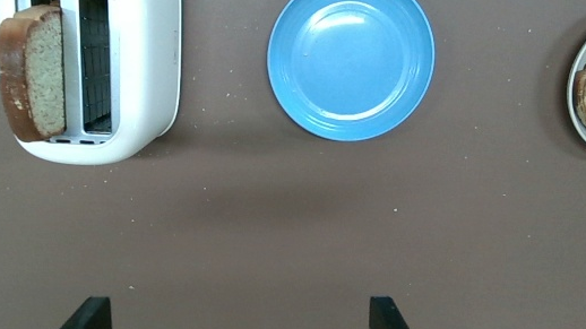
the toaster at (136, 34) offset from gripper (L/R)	11 cm left
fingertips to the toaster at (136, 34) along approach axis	23 cm
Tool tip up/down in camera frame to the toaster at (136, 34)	up
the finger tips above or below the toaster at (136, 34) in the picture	below
